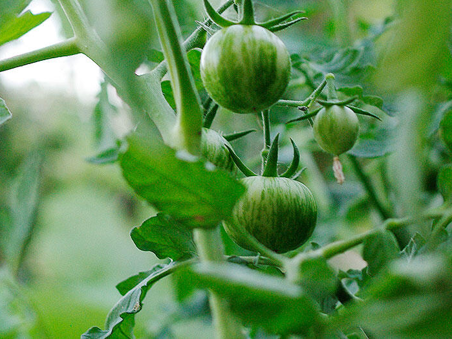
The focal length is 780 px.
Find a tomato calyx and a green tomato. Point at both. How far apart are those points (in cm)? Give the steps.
Tomato calyx: at (251, 15), depth ≈ 33.8 cm
Green tomato: at (273, 214), depth ≈ 35.5 cm
Gap in the image plane ≈ 8.9 cm
Depth gap = 35.5 − 33.8 = 1.7 cm
Total distance = √(gap in the image plane² + depth gap²) = √(8.9² + 1.7²) = 9.1 cm
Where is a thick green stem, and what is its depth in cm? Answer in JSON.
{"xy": [32, 57], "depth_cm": 35.7}
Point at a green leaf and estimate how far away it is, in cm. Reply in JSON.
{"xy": [258, 297], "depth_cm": 27.2}
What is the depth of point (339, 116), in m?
0.38
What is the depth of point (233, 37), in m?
0.33
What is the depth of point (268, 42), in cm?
32.6
